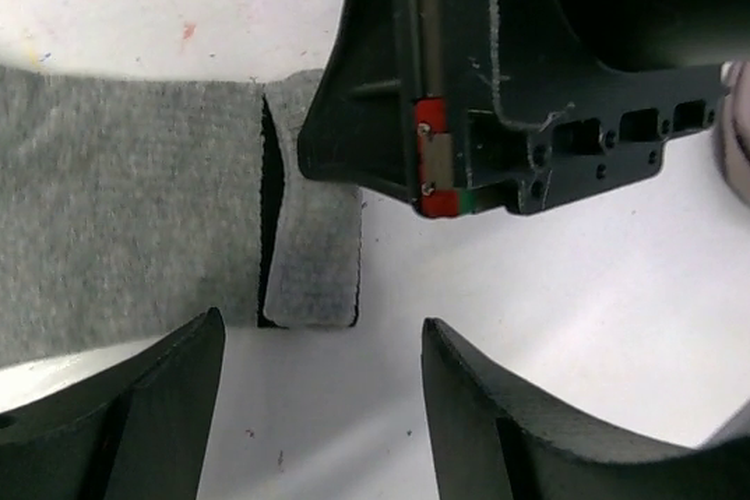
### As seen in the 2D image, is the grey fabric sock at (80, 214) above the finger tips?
yep

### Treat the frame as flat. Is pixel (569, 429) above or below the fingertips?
below

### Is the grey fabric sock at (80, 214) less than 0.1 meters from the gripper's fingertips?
yep

